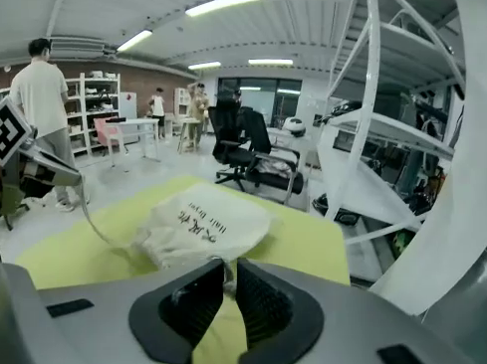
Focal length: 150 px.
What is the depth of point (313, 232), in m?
0.361
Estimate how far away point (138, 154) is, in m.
3.053
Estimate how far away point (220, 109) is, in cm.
167.9
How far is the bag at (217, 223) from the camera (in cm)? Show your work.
Real size ≈ 28.8 cm
Endpoints: (140, 228), (272, 220)
Apparent size = √((272 − 140)² + (228 − 220)²) = 132 px
Depth = focal length × real size ÷ apparent size = 150 × 28.8 ÷ 132 = 32.7 cm
